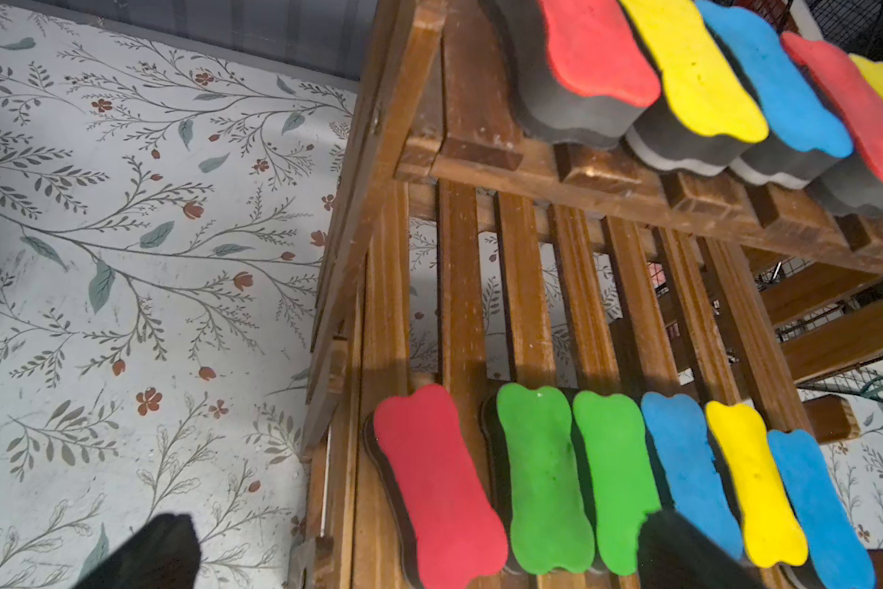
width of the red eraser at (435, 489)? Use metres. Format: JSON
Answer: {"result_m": 0.035}
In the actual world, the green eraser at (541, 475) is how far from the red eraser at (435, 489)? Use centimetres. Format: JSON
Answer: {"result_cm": 4.8}
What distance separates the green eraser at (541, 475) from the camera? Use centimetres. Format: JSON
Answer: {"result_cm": 19.7}
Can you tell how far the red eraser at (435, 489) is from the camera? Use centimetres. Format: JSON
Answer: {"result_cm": 18.1}
